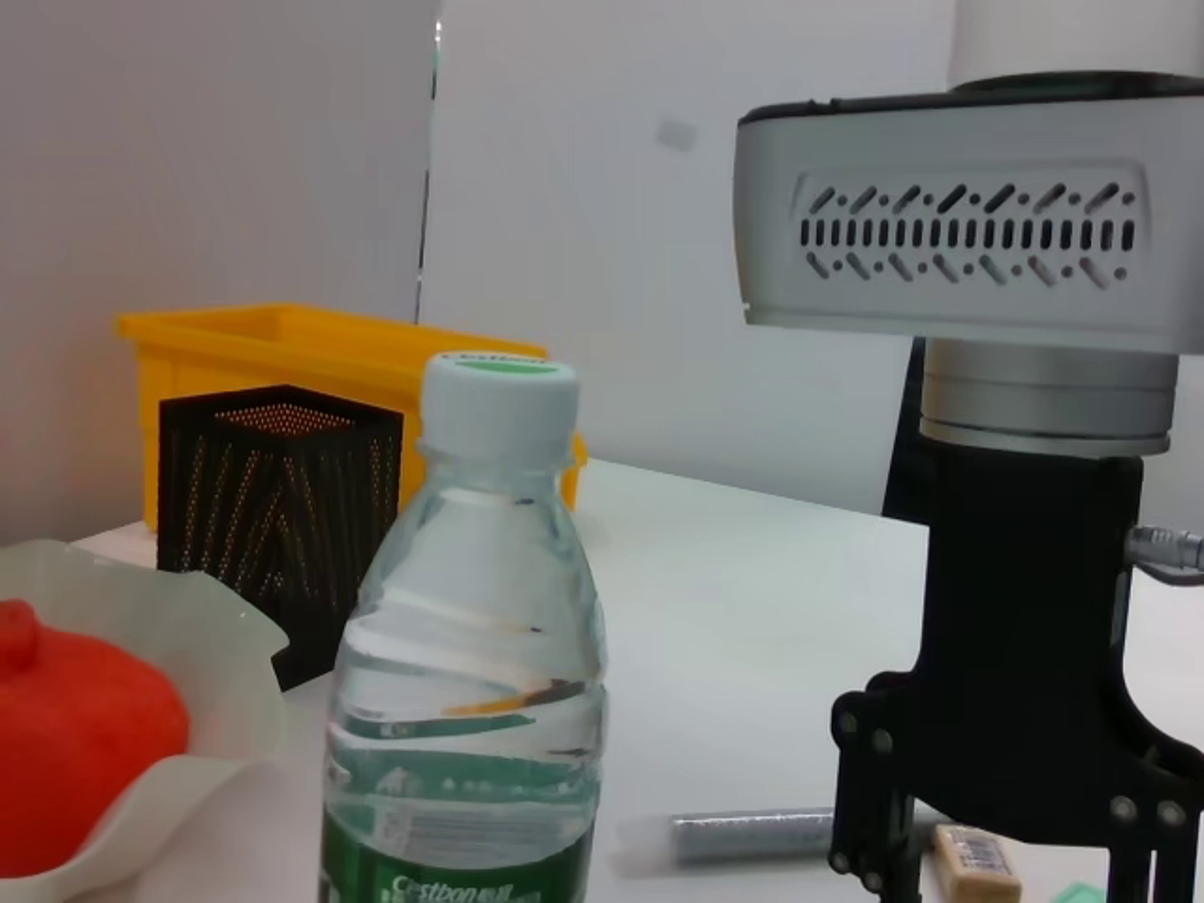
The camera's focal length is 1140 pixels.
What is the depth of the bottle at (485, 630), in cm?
23.2
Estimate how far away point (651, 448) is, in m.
0.93
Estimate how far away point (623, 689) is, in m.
0.51
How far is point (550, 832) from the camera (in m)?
0.23
